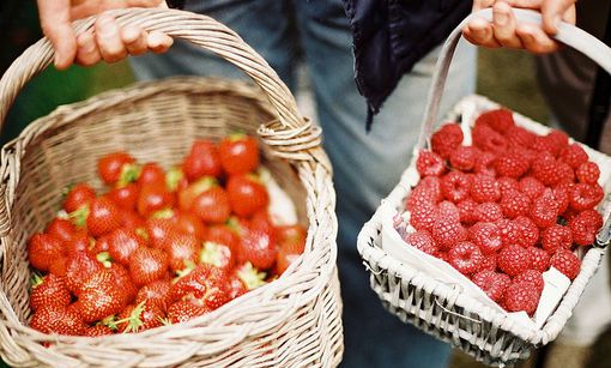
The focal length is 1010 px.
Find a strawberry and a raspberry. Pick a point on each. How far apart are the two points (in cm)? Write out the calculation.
Strawberry: at (58, 320), depth ≈ 67.1 cm
Raspberry: at (497, 120), depth ≈ 71.8 cm
Gap in the image plane ≈ 33.0 cm
Depth gap = 71.8 - 67.1 = 4.7 cm
Straight-line distance = √(gap in the image plane² + depth gap²) = √(33.0² + 4.7²) = 33.3 cm
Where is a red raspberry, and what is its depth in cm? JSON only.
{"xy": [492, 283], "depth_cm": 62.3}
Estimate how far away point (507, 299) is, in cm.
62.0
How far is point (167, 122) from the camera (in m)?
0.814
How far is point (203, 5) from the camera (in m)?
0.798
